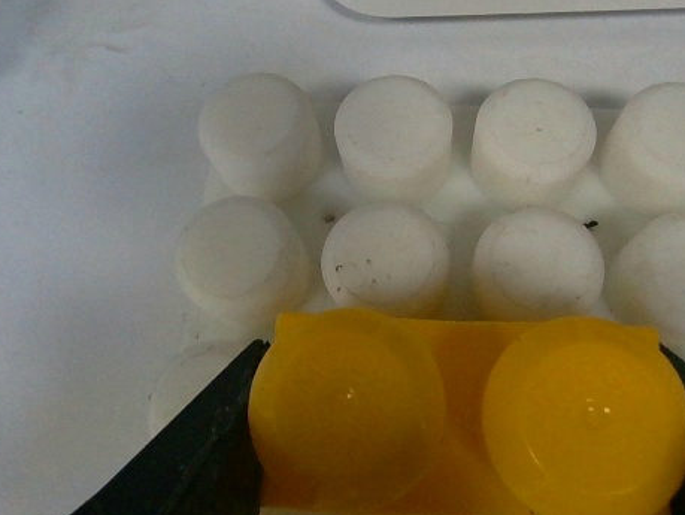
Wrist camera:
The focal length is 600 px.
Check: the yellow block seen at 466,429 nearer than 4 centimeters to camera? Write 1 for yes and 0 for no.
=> 0
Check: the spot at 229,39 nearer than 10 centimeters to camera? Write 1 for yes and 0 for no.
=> 0
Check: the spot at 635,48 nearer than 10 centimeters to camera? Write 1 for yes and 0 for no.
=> 0
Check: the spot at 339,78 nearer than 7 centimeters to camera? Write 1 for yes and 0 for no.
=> 0
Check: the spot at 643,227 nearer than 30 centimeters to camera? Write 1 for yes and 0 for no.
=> 1
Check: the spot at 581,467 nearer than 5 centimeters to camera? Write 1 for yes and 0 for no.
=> 0
